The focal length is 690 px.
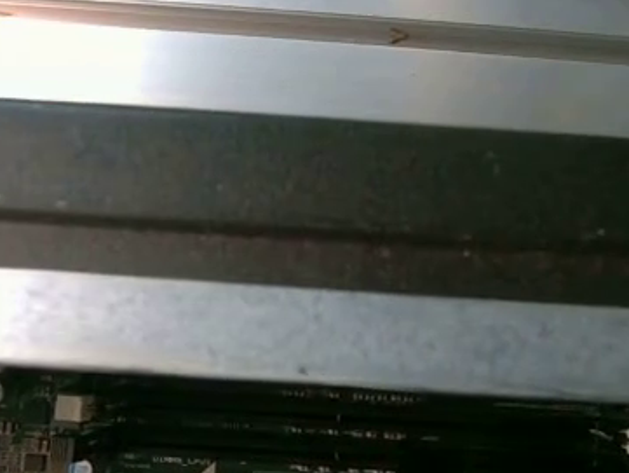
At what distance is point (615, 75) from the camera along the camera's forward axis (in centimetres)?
22.3

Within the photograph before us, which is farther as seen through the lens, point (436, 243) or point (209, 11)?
point (209, 11)

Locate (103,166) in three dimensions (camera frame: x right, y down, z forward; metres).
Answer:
(-0.014, -0.005, 0.050)

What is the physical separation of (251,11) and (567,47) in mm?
108

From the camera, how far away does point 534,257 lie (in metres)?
0.048

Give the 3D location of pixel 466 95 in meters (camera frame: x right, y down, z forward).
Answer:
(0.051, -0.047, 0.227)

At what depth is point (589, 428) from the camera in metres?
0.185

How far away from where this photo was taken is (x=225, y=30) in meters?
0.237

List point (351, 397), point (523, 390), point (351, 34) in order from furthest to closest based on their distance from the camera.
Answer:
point (351, 34), point (351, 397), point (523, 390)

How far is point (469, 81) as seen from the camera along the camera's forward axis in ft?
0.747

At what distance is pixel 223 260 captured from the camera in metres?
0.049

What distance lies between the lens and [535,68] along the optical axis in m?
0.226

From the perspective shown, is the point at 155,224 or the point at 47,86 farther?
the point at 47,86

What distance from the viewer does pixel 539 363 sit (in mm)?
47

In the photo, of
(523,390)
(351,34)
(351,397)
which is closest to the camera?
(523,390)

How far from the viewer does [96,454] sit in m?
0.192

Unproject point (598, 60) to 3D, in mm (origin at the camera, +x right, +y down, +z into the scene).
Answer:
(96, -60, 224)

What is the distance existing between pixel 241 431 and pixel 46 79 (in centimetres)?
13.5

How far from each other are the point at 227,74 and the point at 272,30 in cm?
2.1

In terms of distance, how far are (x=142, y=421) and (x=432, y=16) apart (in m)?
0.156

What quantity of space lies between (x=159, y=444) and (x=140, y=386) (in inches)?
0.66

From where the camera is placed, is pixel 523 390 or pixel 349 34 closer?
pixel 523 390

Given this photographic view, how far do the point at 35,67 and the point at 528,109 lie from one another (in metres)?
0.166
